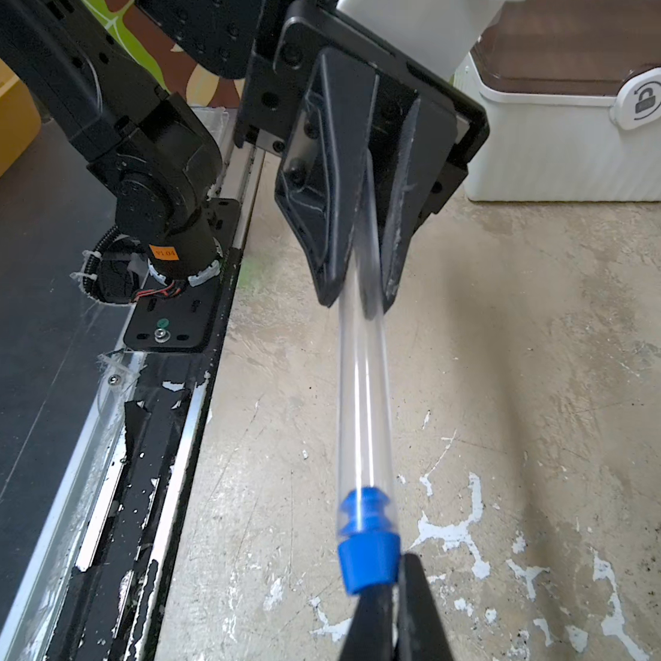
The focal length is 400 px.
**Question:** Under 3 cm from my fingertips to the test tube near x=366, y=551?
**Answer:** yes

